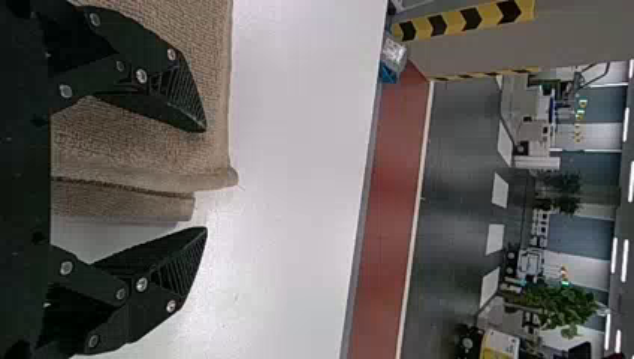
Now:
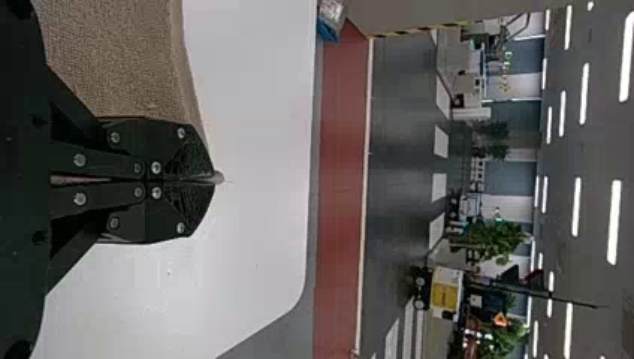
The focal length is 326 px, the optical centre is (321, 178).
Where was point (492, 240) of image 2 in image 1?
[556, 306]
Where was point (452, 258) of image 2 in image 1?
[506, 319]
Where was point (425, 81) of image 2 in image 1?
[486, 126]
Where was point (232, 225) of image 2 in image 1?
[248, 329]
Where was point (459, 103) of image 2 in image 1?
[523, 151]
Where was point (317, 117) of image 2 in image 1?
[369, 158]
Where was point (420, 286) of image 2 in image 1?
[468, 348]
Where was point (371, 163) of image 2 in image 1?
[422, 209]
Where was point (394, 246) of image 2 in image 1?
[440, 300]
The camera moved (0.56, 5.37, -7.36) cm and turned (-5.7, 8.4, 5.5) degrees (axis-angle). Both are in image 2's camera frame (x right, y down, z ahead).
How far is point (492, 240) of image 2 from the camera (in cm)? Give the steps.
Match in image 1: (556, 306)
Lens distortion: small
Without the rotation = (556, 306) rotated by (5.7, -8.4, -5.5) degrees = (493, 243)
Shift in y = 243 − 240 = 3 px, too small to triangulate
Depth ≈ 809.7 cm
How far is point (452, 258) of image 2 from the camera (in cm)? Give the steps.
Match in image 1: (506, 319)
Lens distortion: small
Without the rotation = (506, 319) rotated by (5.7, -8.4, -5.5) degrees = (452, 260)
Shift in y = 260 − 258 = 2 px, too small to triangulate
Depth ≈ 840.4 cm
